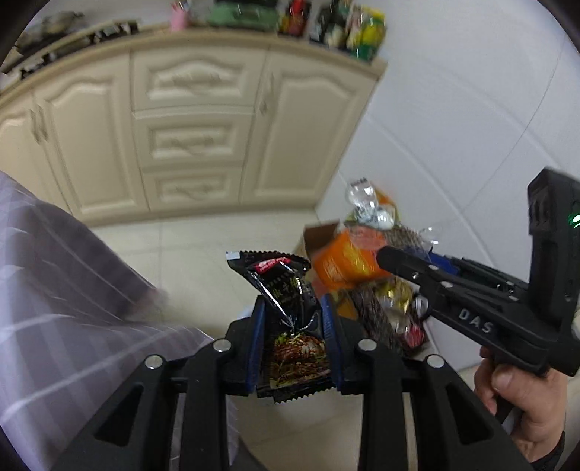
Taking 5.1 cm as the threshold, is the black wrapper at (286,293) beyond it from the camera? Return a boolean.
true
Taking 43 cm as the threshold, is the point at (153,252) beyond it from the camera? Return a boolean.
true
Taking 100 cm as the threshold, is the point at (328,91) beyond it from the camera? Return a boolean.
false
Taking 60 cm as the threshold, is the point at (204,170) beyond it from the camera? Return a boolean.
true
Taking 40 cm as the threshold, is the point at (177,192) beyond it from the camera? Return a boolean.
true
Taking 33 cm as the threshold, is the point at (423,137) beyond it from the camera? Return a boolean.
true
